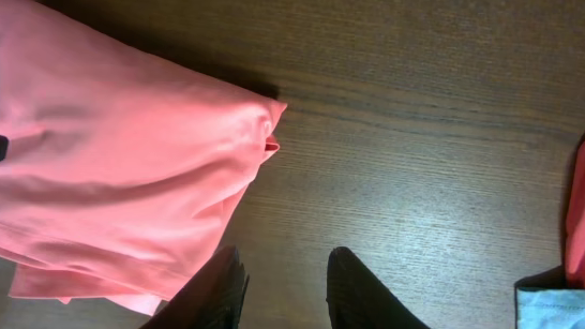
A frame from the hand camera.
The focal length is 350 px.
<question>What's the depth to the salmon cloth at x=104, y=205?
Options: 50 mm | 217 mm | 104 mm</question>
<answer>217 mm</answer>
<question>For alignment with the salmon cloth at x=104, y=205, what lateral step should the arm take?
Options: 113 mm to the right | 113 mm to the left</question>
<answer>113 mm to the left</answer>
